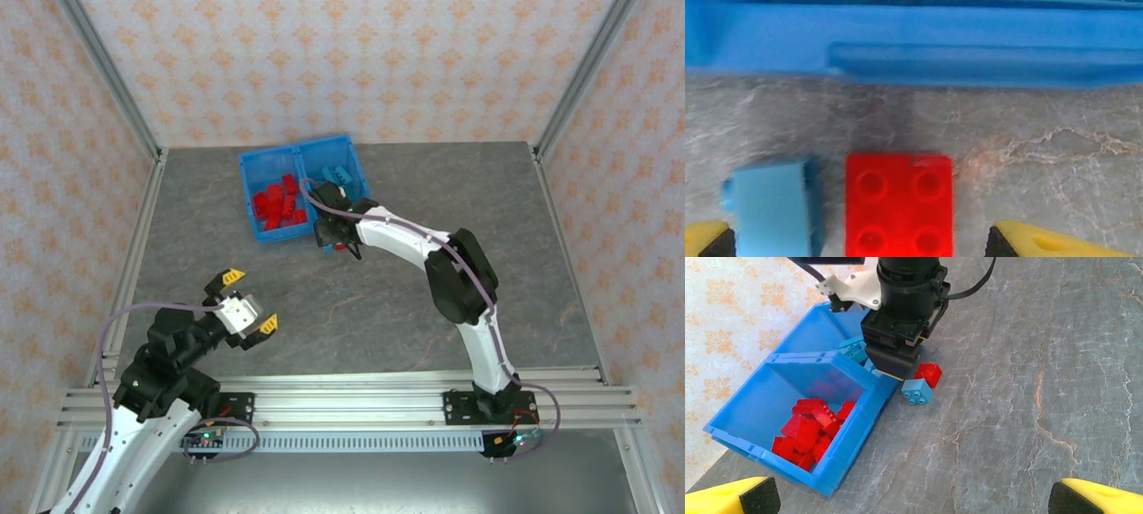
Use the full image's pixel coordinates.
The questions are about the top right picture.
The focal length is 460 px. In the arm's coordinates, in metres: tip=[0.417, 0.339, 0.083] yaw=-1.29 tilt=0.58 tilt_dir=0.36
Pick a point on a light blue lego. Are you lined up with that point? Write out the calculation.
Light blue lego: at (772, 226)
Where the gripper would land: (867, 207)
Gap right in the image ≈ -0.025 m
Gap up in the image ≈ -0.003 m
Image right, in the arm's axes = (cos(yaw), sin(yaw)) = (cos(-1.29), sin(-1.29)) = (0.277, -0.961)
Image up, in the arm's axes = (-sin(yaw), cos(yaw)) = (0.961, 0.277)
Move = gap right × image right + gap up × image up = -0.025 × (0.277, -0.961) + (-0.003) × (0.961, 0.277) = (-0.010, 0.023) m
Target = tip + move = (0.417, 0.339) + (-0.010, 0.023) = (0.407, 0.362) m
Length of the move = √((-0.010)² + 0.023²) = 0.025 m
Lined up (within 0.02 m)? 0.025 ≥ 0.02, so no
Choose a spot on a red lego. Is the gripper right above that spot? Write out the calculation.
Red lego: at (899, 208)
Where the gripper would land: (867, 207)
Gap right in the image ≈ 0.009 m
Gap up in the image ≈ -0.001 m
Image right, in the arm's axes = (cos(yaw), sin(yaw)) = (cos(-1.29), sin(-1.29)) = (0.277, -0.961)
Image up, in the arm's axes = (-sin(yaw), cos(yaw)) = (0.961, 0.277)
Move = gap right × image right + gap up × image up = 0.009 × (0.277, -0.961) + (-0.001) × (0.961, 0.277) = (0.002, -0.009) m
Target = tip + move = (0.417, 0.339) + (0.002, -0.009) = (0.419, 0.330) m
Length of the move = √(0.002² + (-0.009)²) = 0.009 m
Lined up (within 0.02 m)? 0.009 < 0.02, so yes
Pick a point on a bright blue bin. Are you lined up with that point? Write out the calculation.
Bright blue bin: at (995, 59)
Where the gripper would land: (867, 207)
Gap right in the image ≈ 0.029 m
Gap up in the image ≈ 0.037 m
Image right, in the arm's axes = (cos(yaw), sin(yaw)) = (cos(-1.29), sin(-1.29)) = (0.277, -0.961)
Image up, in the arm's axes = (-sin(yaw), cos(yaw)) = (0.961, 0.277)
Move = gap right × image right + gap up × image up = 0.029 × (0.277, -0.961) + 0.037 × (0.961, 0.277) = (0.044, -0.018) m
Target = tip + move = (0.417, 0.339) + (0.044, -0.018) = (0.461, 0.321) m
Length of the move = √(0.044² + (-0.018)²) = 0.048 m
Lined up (within 0.02 m)? 0.048 ≥ 0.02, so no
